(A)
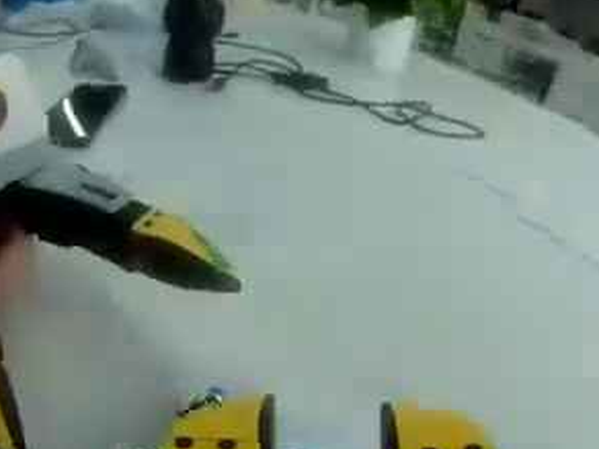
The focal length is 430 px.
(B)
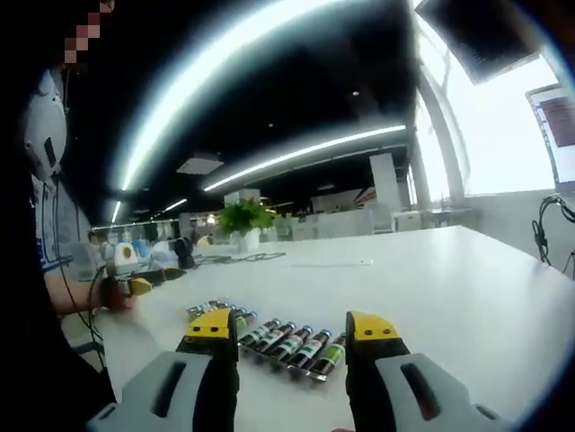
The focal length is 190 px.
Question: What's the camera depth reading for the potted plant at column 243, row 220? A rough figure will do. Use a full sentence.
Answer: The potted plant at column 243, row 220 sits 104 cm from the camera.

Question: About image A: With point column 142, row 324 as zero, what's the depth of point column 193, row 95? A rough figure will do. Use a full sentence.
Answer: The difference in camera distance, point column 193, row 95 minus point column 142, row 324, is 32 cm.

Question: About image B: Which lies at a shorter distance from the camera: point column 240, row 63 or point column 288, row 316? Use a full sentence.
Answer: Out of point column 240, row 63 and point column 288, row 316, closest to the camera is point column 288, row 316.

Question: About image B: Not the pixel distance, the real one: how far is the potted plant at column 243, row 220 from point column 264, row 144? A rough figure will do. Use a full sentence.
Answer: Measured in 3D, the distance from the potted plant at column 243, row 220 to point column 264, row 144 is 326 cm.

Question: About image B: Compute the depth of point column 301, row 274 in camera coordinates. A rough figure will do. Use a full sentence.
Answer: As far as I can tell, point column 301, row 274 is 50 cm from the camera.

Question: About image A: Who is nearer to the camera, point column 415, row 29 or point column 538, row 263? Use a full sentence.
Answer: Between point column 538, row 263 and point column 415, row 29, the nearer to the camera turns out to be point column 538, row 263.

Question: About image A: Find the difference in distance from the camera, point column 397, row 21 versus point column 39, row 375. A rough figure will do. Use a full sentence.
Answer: The extra depth of point column 397, row 21 over point column 39, row 375 is 62 cm.

